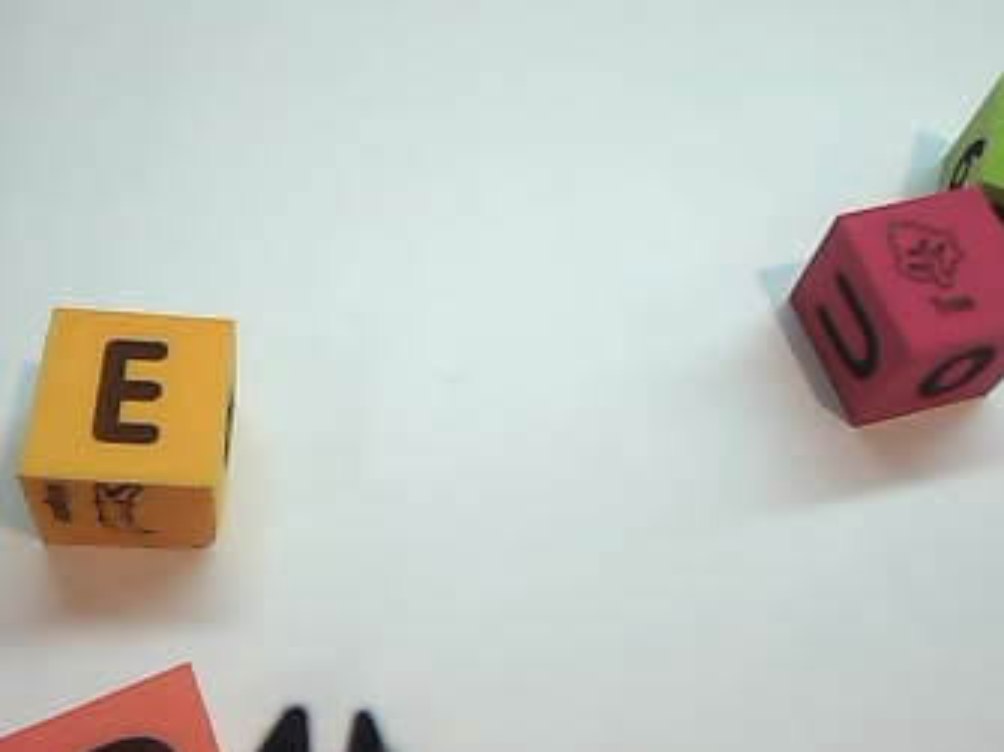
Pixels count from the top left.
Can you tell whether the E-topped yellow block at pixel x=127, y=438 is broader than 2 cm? yes
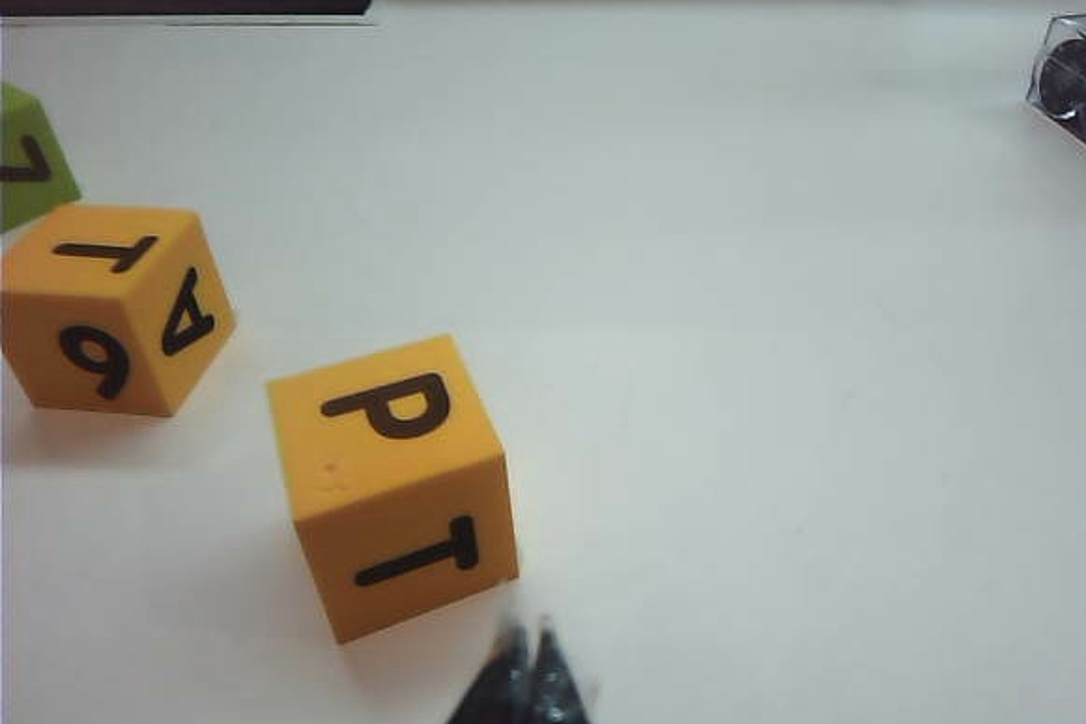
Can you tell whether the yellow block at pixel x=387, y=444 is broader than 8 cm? no
